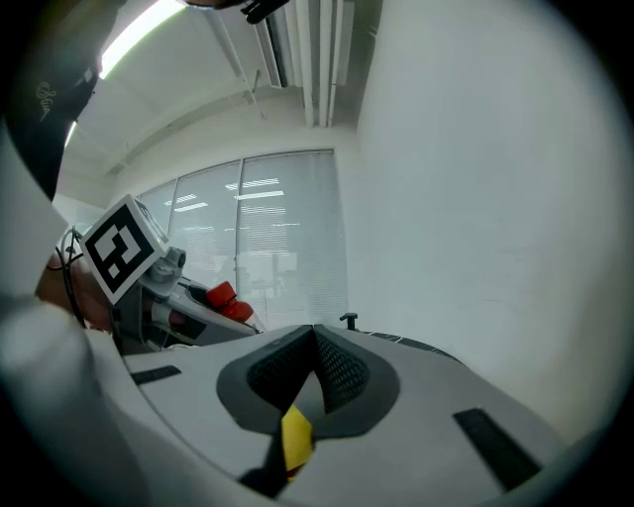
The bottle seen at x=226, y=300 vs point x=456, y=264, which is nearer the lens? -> The bottle seen at x=226, y=300, I think.
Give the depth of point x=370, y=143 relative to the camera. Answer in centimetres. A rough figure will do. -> Around 116 centimetres.
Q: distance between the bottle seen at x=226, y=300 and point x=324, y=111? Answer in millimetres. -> It comes to 2003 millimetres.
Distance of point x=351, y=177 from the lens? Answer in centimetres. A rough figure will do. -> Depth: 143 centimetres.
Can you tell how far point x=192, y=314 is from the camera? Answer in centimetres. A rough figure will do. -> Maybe 10 centimetres.
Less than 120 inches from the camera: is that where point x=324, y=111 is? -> Yep
